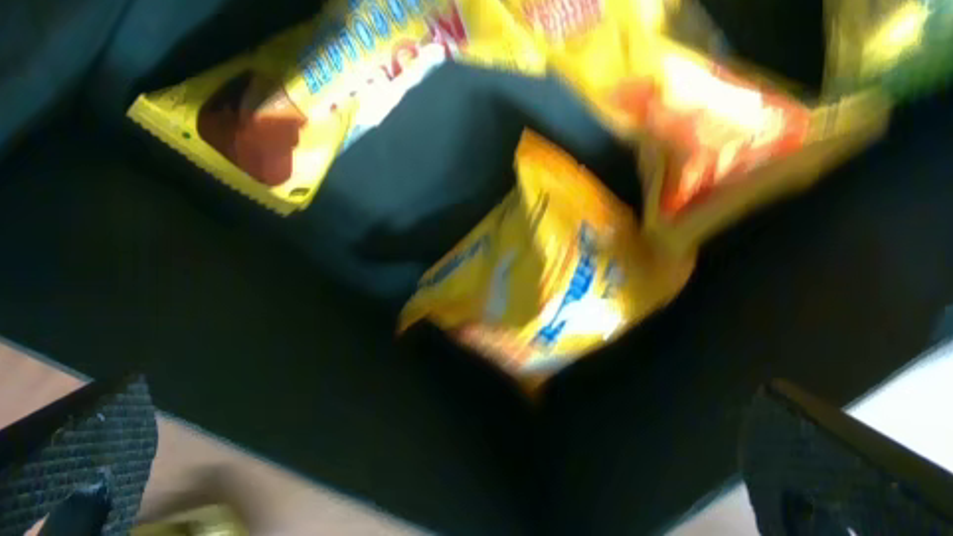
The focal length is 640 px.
Because of the orange-yellow packet @ [740, 143], which side of the frame is the safe lane, right or left? Answer in JSON.
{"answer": "left"}

From the camera's view, to which side is the gripper displaced from the orange-yellow packet @ [740, 143], left or right? Answer in JSON.
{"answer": "left"}

